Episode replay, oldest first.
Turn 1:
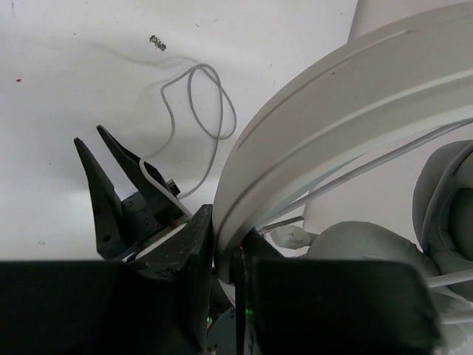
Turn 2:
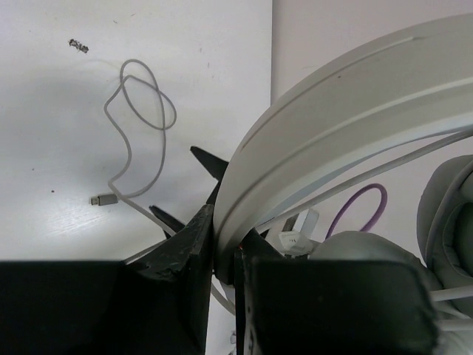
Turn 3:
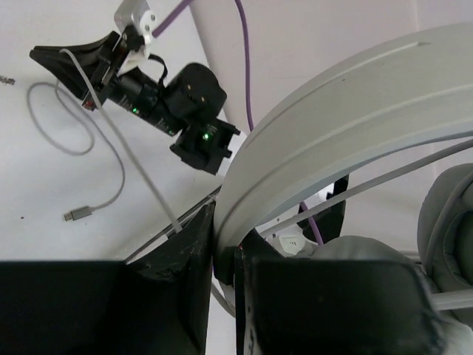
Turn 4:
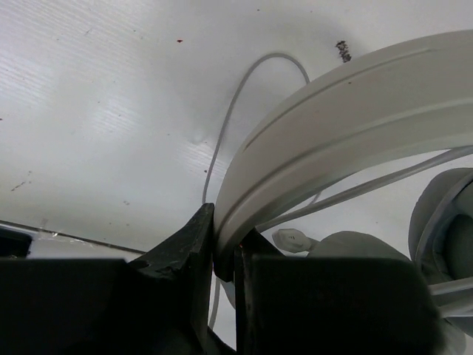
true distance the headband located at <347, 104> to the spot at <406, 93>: 1.4 cm
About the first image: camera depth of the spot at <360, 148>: 7.2 cm
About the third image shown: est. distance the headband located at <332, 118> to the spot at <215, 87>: 32.7 cm
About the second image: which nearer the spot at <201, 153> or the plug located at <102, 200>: The spot at <201, 153>
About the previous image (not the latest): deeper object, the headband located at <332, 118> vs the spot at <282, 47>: The spot at <282, 47>
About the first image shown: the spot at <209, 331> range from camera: 22.7 cm
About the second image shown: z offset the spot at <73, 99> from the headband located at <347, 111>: 36.7 cm
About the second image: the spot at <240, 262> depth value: 8.1 cm
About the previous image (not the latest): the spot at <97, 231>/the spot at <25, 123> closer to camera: The spot at <25, 123>
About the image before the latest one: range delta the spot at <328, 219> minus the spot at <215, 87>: 6.4 cm
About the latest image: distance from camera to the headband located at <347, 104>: 7.6 cm
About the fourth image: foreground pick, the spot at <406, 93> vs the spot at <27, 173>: The spot at <406, 93>
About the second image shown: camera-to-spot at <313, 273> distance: 3.2 cm
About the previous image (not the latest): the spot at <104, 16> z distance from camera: 62.2 cm
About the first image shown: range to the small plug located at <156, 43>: 43.1 cm
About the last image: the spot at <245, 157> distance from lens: 10.2 cm
